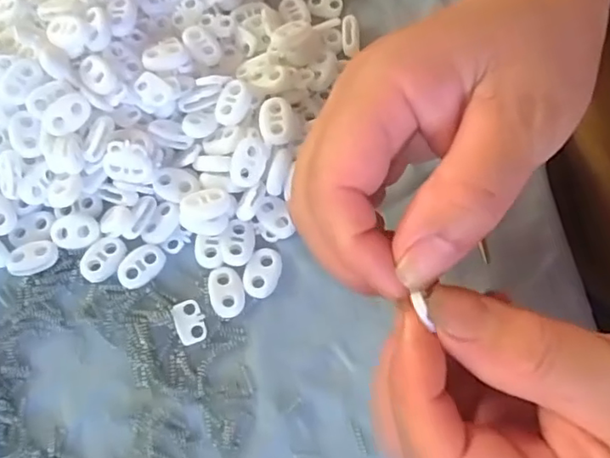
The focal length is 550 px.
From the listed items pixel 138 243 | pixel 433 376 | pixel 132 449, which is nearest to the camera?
pixel 433 376

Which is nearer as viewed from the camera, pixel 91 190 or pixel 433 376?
pixel 433 376

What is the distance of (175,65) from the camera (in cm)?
25.0

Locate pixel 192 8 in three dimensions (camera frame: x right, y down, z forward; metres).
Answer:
(-0.057, -0.111, 0.267)

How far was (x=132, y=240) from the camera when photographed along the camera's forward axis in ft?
0.787

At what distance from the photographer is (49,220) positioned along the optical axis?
0.792 ft

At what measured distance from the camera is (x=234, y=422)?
22.3cm

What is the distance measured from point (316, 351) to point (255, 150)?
0.296 feet

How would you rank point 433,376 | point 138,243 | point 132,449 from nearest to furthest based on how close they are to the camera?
point 433,376
point 132,449
point 138,243

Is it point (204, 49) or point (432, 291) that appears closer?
point (432, 291)

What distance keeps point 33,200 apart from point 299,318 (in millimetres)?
131

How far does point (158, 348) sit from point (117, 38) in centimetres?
14.7

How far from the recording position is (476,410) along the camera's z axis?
0.187 metres

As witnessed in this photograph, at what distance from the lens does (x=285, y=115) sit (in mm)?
244

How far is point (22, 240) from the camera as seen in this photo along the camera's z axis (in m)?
0.239

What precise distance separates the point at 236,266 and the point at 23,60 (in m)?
0.136

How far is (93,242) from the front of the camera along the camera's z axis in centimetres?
23.8

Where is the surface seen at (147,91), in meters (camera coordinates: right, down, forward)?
(-0.072, -0.063, 0.242)

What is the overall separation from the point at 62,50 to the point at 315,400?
19.3 cm

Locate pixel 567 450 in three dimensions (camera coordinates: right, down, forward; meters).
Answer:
(0.069, 0.058, 0.158)

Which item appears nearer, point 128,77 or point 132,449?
point 132,449

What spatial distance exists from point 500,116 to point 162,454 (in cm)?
17.5

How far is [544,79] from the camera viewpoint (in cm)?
16.3
